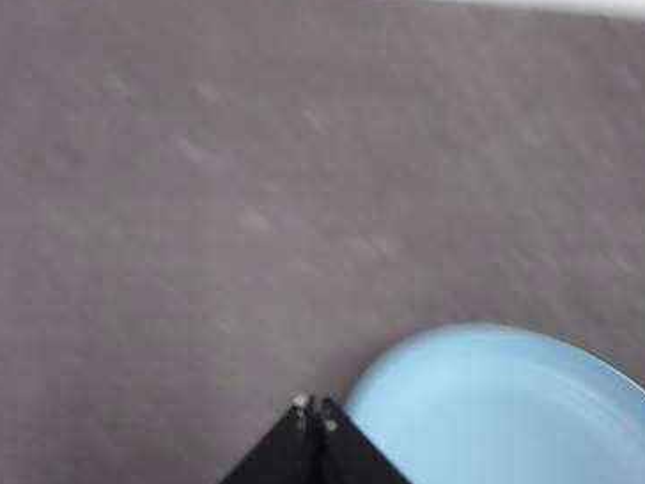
how far till the fingertips are even with the plate near (516, 429)
[cm] Tell me briefly.
Answer:
26.2 cm or so.
what sideways move puts the gripper in line with the plate near (516, 429) (cm)? Tell me briefly.
Answer:
10.9 cm to the right or so.
In the gripper's own frame, what's the up/down move from the current aim to the plate near (516, 429) (cm)? Tell me briefly.
Answer:
Roughly 16.5 cm down.
